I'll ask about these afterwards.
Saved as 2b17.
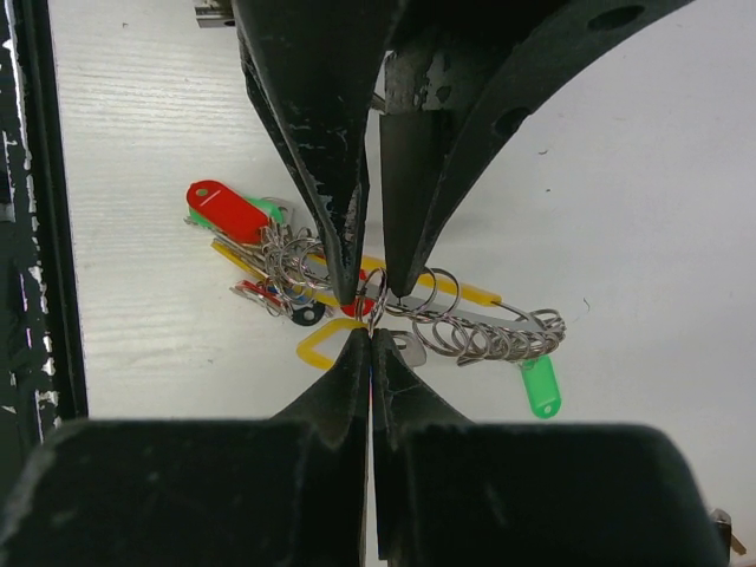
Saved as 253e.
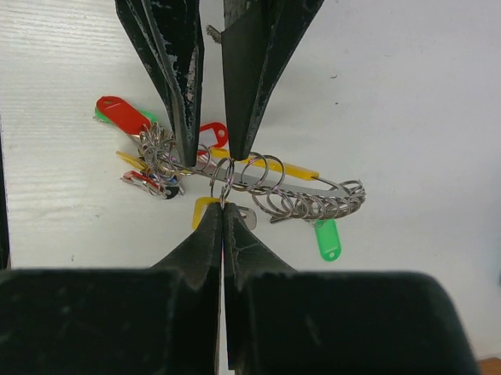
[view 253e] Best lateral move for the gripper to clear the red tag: right.
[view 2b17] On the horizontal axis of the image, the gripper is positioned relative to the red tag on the right.
